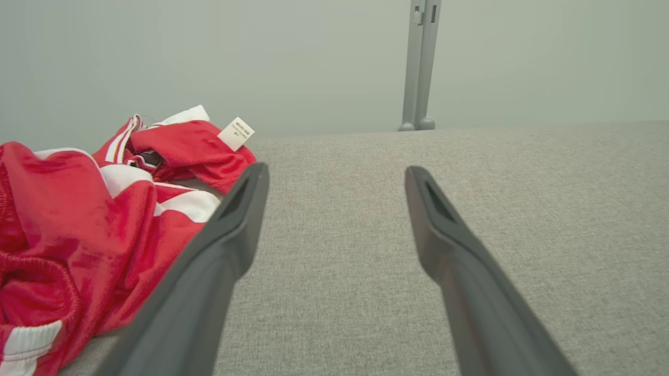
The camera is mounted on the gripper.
the surface at 603,131 range from camera: 46.6 cm
nearer item, the surface at 158,268 vs the surface at 485,295: The surface at 485,295
straight-line distance the surface at 624,305 to the surface at 383,305: 15.9 cm
camera-to-surface at 383,305 distance: 23.3 cm
camera-to-surface at 624,305 distance: 22.8 cm
depth reading for the surface at 368,374: 20.0 cm
distance the surface at 368,374 to the surface at 603,131: 48.1 cm
